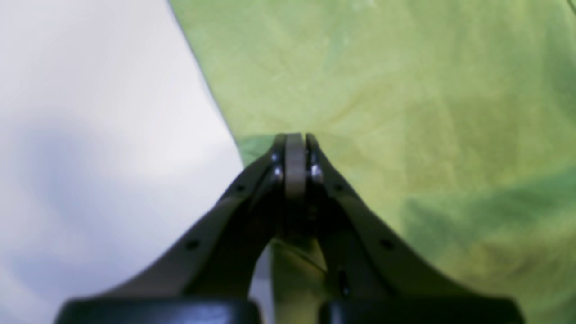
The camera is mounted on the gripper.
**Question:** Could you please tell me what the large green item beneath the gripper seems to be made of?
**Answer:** Soft fabric

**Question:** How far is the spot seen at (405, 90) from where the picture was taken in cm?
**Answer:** 12.6 centimetres

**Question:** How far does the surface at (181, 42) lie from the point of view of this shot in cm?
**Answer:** 12.0 centimetres

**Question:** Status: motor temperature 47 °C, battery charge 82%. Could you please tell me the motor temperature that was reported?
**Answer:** 47 °C

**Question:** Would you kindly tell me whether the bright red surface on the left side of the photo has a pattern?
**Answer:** The surface on the left is actually whitish rather than bright red, and no pattern is visible on it.

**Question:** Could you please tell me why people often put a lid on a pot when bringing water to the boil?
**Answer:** A lid keeps the heat in, so the water boils sooner and less energy is used.

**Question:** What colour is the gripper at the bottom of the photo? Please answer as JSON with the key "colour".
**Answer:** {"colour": "black"}

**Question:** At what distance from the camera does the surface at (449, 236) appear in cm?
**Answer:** 12.2 centimetres

